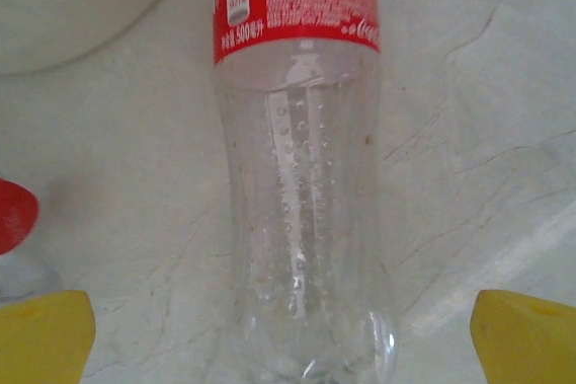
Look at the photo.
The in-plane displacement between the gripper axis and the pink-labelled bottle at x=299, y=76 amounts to 0.6 cm to the right and 4.0 cm up.
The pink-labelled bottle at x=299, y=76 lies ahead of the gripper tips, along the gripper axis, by 6.0 cm.
